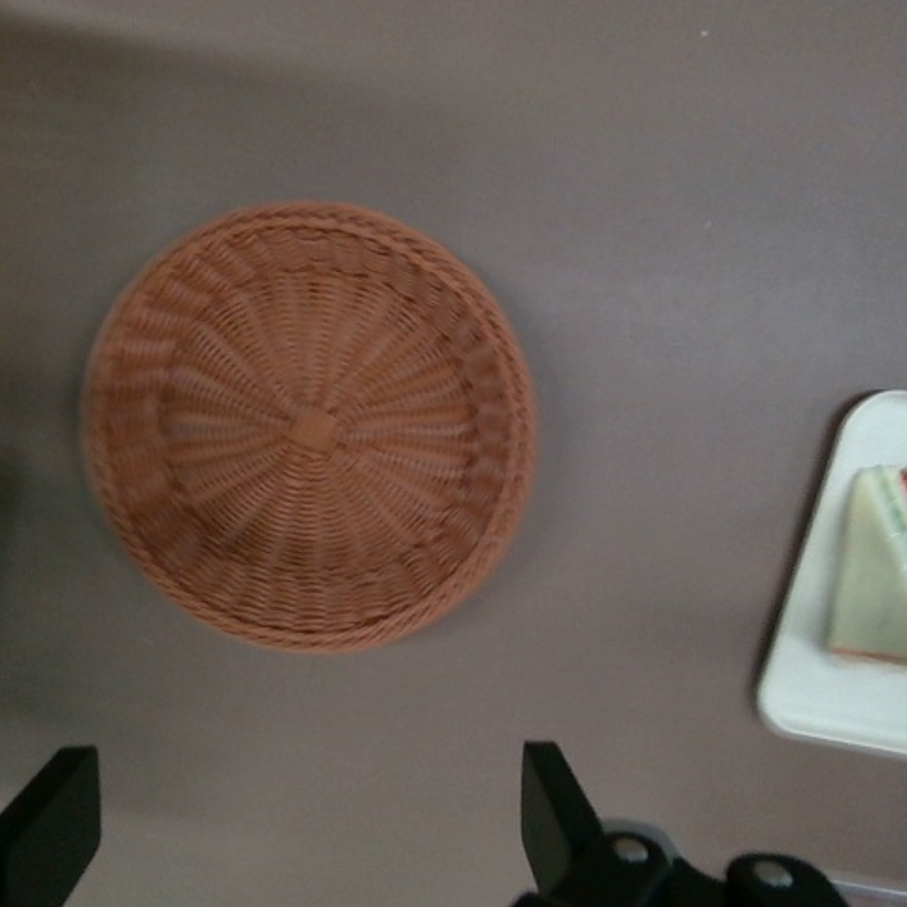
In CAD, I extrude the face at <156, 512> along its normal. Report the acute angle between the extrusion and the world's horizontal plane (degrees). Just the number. 39
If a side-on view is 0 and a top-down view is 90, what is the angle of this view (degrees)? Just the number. 81
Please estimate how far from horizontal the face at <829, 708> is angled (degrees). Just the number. 0
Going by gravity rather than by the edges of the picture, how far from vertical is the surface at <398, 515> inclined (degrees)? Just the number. 87
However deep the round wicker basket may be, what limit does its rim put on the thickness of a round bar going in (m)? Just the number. 0.27
